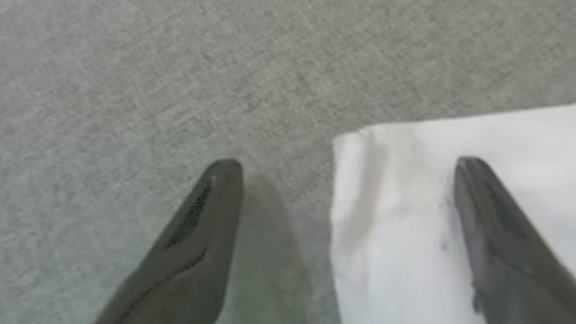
Which one's further back, point (114, 0) or point (89, 304)?
[1] point (114, 0) [2] point (89, 304)
[1]
Which one's further back, point (25, 300) or point (145, 294)?
[1] point (145, 294) [2] point (25, 300)
[2]
Looking at this photo, what's the depth of point (256, 309)?
[1] 186 millimetres [2] 55 millimetres [3] 101 millimetres
[3]
So is point (42, 202) further from the camera than 170 millimetres, would you say?
[1] No [2] Yes
[1]
Where along the depth axis is point (318, 151), counting from the camera?
[1] 108 millimetres [2] 64 millimetres
[1]
Calculate the distance from point (318, 151) to point (114, 0).
[1] 135 millimetres [2] 68 millimetres
[2]
Point (42, 202) is how far from point (145, 294)?
[1] 27 millimetres [2] 56 millimetres
[2]
Between point (256, 309) and point (89, 304), what's the distance?
[1] 148 millimetres [2] 312 millimetres [3] 70 millimetres [4] 33 millimetres
[4]
